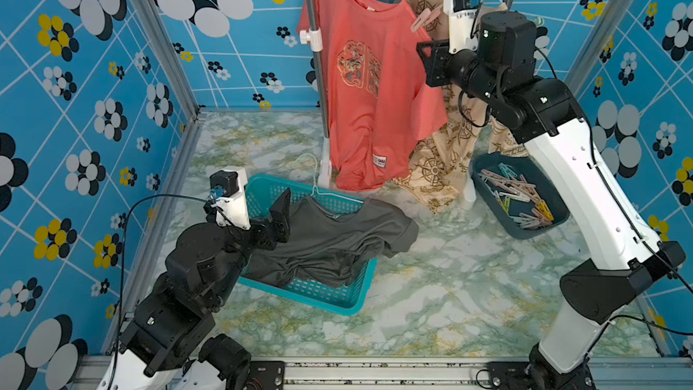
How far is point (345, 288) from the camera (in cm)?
87.3
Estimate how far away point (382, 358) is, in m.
0.788
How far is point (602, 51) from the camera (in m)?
1.049
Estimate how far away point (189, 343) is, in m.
0.462
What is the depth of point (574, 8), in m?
0.994
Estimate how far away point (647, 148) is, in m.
0.897
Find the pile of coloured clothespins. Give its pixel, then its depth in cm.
(515, 195), 101.5 cm
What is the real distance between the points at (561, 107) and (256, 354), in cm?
73.5
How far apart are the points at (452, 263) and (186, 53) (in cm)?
93.3
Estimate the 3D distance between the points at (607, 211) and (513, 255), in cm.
52.5
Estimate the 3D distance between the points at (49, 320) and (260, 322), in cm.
38.3
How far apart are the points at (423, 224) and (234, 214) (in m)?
0.560
